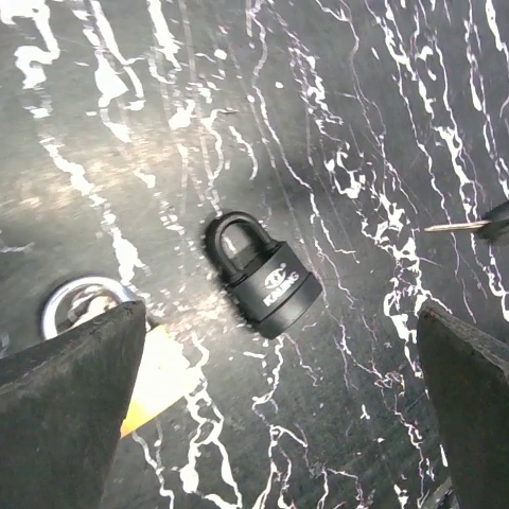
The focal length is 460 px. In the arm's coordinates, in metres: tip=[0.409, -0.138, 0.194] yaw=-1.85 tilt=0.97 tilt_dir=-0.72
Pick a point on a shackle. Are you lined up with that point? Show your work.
Shackle: pixel (237, 217)
Going straight down, the gripper lands at: (141, 277)
Gap right in the image ≈ 0.063 m
Gap up in the image ≈ 0.040 m
Image right, in the arm's axes = (cos(yaw), sin(yaw)) = (cos(-1.85), sin(-1.85)) = (-0.276, -0.961)
Image up, in the arm's axes = (-sin(yaw), cos(yaw)) = (0.961, -0.276)
Move = gap right * image right + gap up * image up = 0.063 * (-0.276, -0.961) + 0.040 * (0.961, -0.276) = (0.021, -0.072) m
New position = tip + move = (0.409, -0.138) + (0.021, -0.072) = (0.430, -0.210) m
Length of the move = sqrt(0.021^2 + (-0.072)^2) = 0.075 m
Lined up (within 0.02 m)? 0.075 >= 0.02, so no
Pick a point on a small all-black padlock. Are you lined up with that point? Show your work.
Small all-black padlock: pixel (274, 288)
Going straight down, the gripper lands at: (141, 277)
Gap right in the image ≈ 0.085 m
Gap up in the image ≈ -0.009 m
Image right, in the arm's axes = (cos(yaw), sin(yaw)) = (cos(-1.85), sin(-1.85)) = (-0.276, -0.961)
Image up, in the arm's axes = (-sin(yaw), cos(yaw)) = (0.961, -0.276)
Move = gap right * image right + gap up * image up = 0.085 * (-0.276, -0.961) + (-0.009) * (0.961, -0.276) = (-0.032, -0.079) m
New position = tip + move = (0.409, -0.138) + (-0.032, -0.079) = (0.377, -0.217) m
Length of the move = sqrt((-0.032)^2 + (-0.079)^2) = 0.085 m
Lined up (within 0.02 m)? 0.085 >= 0.02, so no
